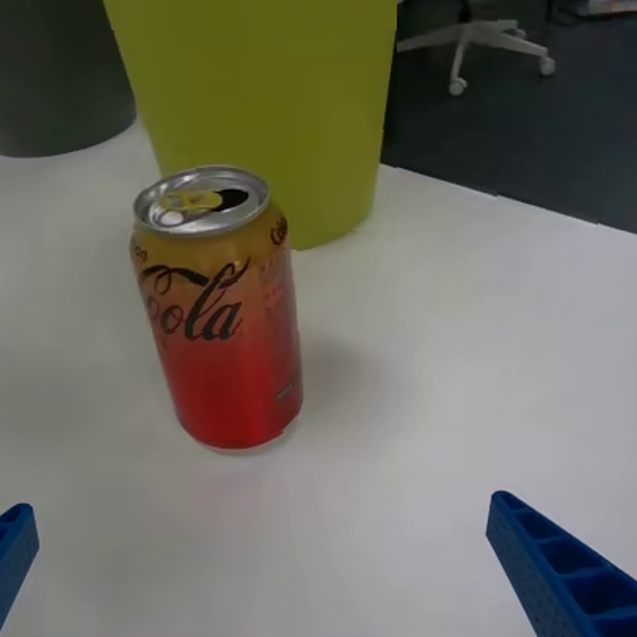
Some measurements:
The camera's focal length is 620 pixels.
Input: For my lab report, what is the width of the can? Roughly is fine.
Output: 6 centimeters.
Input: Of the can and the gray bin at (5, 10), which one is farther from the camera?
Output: The gray bin.
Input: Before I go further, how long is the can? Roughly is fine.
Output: 13 centimeters.
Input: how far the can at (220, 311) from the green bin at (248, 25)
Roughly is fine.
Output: 18 centimeters.
